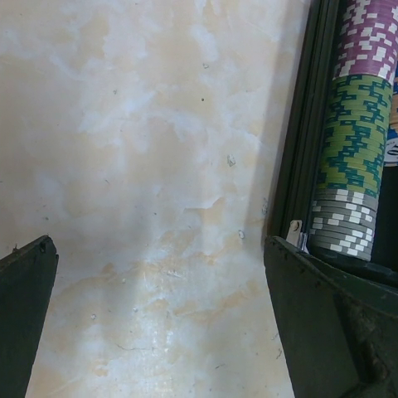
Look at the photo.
measured fingertip distance to the chip stacks seen at (352, 149) (mm) ... 136
